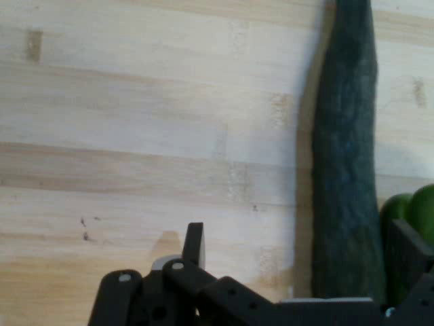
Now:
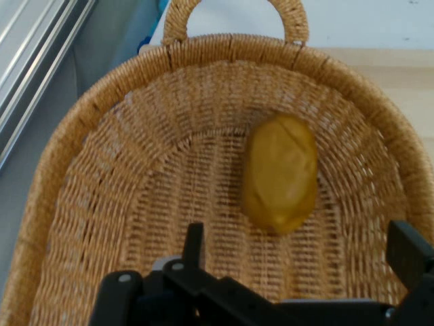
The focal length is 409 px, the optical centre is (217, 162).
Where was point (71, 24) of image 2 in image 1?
out of view
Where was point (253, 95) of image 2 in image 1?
out of view
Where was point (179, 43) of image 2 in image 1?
out of view
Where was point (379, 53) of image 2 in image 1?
out of view
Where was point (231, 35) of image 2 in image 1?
out of view
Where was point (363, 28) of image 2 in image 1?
out of view
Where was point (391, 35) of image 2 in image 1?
out of view
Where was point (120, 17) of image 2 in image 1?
out of view
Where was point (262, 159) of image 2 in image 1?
out of view
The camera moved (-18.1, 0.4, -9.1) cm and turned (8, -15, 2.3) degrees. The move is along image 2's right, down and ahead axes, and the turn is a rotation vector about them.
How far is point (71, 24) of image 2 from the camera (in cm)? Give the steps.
In image 1: out of view, so can't triangulate
Depth: about 49.9 cm
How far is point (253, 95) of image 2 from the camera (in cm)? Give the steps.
In image 1: out of view, so can't triangulate
Depth: about 34.8 cm
